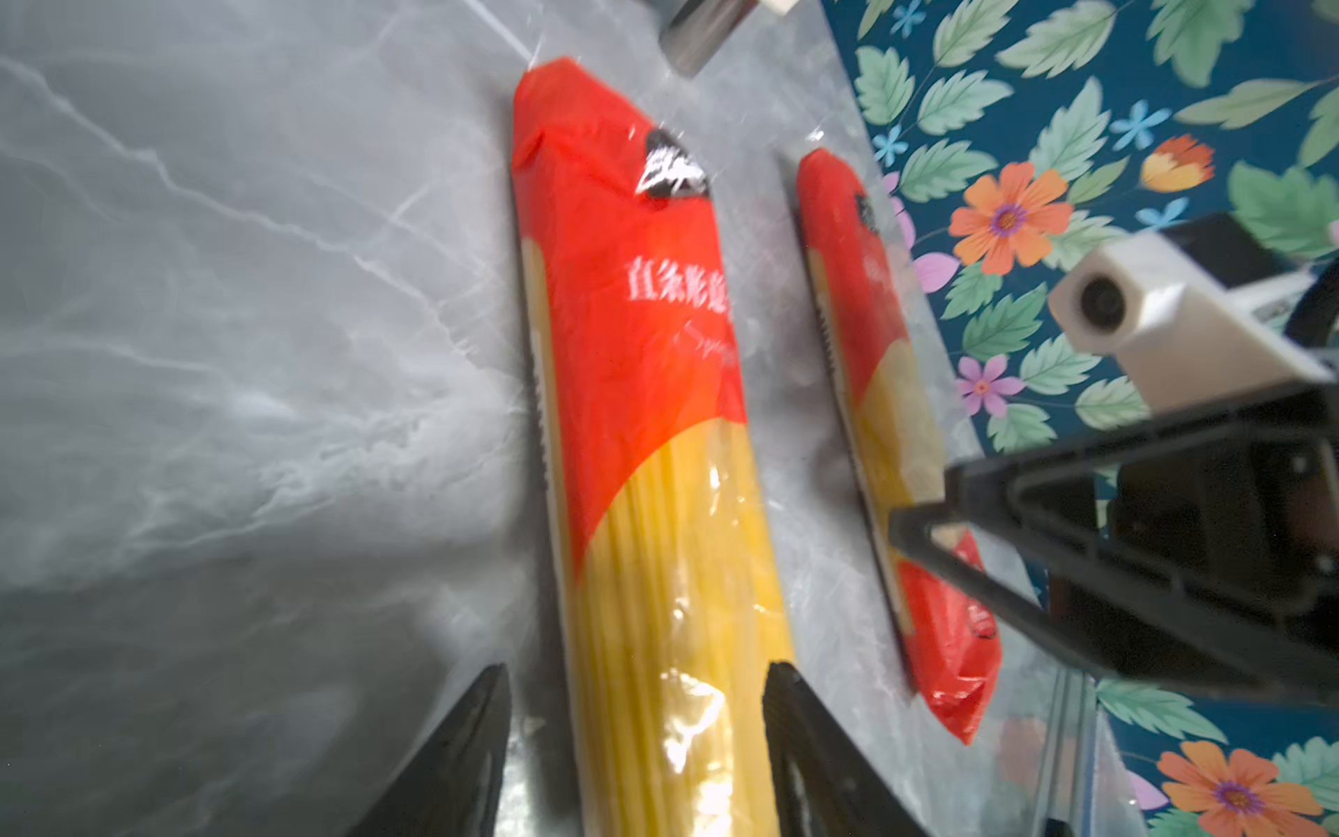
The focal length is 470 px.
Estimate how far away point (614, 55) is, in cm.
20.8
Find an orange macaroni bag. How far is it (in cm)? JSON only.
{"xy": [946, 626], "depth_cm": 22.4}
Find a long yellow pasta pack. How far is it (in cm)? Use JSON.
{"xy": [676, 632], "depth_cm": 10.8}
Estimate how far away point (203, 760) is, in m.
0.080
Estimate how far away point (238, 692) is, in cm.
8.5
